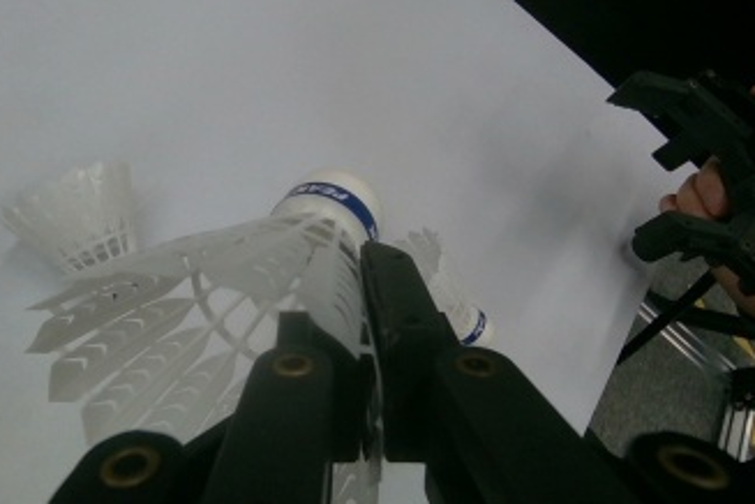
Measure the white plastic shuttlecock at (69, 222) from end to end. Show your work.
True span ~ 5.1 cm
Opposite edges: (24, 239), (132, 199)
Apparent span = sqrt((132 - 24)**2 + (239 - 199)**2) = 115 px
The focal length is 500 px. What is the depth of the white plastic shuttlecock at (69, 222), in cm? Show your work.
Distance = focal length * true span / apparent span = 500 * 5.1 / 115 = 22.2 cm
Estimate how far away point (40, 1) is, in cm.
31.7
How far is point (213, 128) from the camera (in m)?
0.32
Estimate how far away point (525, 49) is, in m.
0.46
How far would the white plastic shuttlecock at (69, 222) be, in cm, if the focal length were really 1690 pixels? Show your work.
Distance = focal length * true span / apparent span = 1690 * 5.1 / 115 = 74.9 cm
